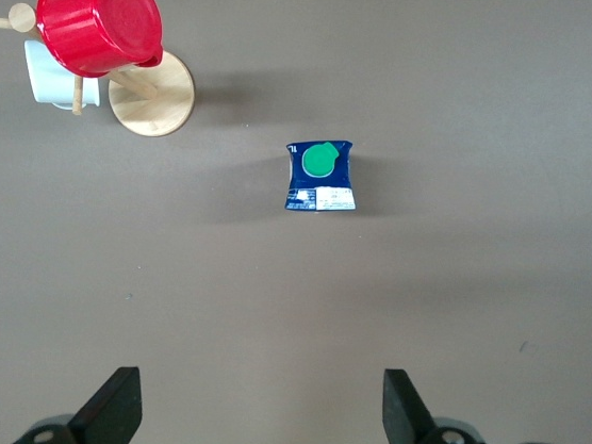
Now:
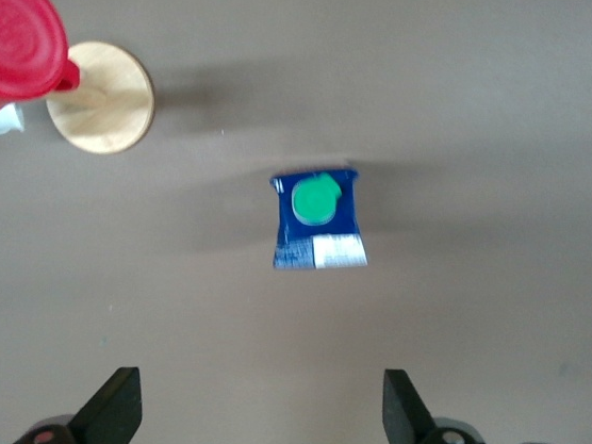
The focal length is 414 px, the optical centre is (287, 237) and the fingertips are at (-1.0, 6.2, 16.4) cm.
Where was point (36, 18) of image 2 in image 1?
[147, 12]
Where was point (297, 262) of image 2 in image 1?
[303, 205]
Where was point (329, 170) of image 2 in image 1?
[331, 141]
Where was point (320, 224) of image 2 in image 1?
[322, 176]
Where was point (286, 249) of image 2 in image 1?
[295, 196]
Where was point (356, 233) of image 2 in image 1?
[349, 188]
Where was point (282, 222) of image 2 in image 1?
[294, 175]
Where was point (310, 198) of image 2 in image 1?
[315, 158]
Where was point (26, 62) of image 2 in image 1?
[136, 38]
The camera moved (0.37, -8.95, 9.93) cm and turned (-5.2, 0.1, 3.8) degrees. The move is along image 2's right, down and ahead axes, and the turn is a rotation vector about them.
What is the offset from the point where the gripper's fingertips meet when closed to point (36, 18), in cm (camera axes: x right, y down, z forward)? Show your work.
Same point in image 1: (147, 12)
Lens distortion: small
Without the rotation = (147, 12) rotated by (5.2, -0.1, -3.8) degrees = (122, -29)
Disparity in x = 122 - 36 = 86 px
Pixels from centre = 122 - 287 = -165 px
Depth = (focal length · move right - pixels from centre · move ahead) / disparity = (414 · 0.37 - (-165) · 9.93) / 86 = (153.18 - (-1638.45)) / 86 = 1791.63 / 86 = 20.8 cm
Right of the camera ≈ -12.8 cm
Down from the camera ≈ -11.1 cm
From the fingertips = (right, down, depth) - fingertips = (-12.8, -11.1, 20.8) - (-1.0, 6.2, 16.4) = (-11.8, -17.3, 4.4) cm
Between the fingers? no
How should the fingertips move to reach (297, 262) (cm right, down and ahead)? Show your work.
Same point in image 1: (303, 205)
Lens distortion: small
Without the rotation = (303, 205) rotated by (5.2, -0.1, -3.8) degrees = (299, 166)
Disparity in y = 166 - 262 = -96 px
Pixels from centre = 166 - 237 = -71 px
Depth = (focal length · move down - pixels from centre · move ahead) / disparity = (414 · (-8.95) - (-71) · 9.93) / (-96) = (-3705.3 - (-705.03)) / (-96) = -3000.27 / (-96) = 31.3 cm
Right of the camera = (x - centre x) · depth / focal length = (297 - 287) · 31.3 / 414 = 0.8 cm
Down from the camera = (y - centre y) · depth / focal length = (262 - 237) · 31.3 / 414 = 1.9 cm
From the fingertips = (right, down, depth) - fingertips = (0.8, 1.9, 31.3) - (-1.0, 6.2, 16.4) = (1.8, -4.3, 14.9) cm
Between the fingers? no
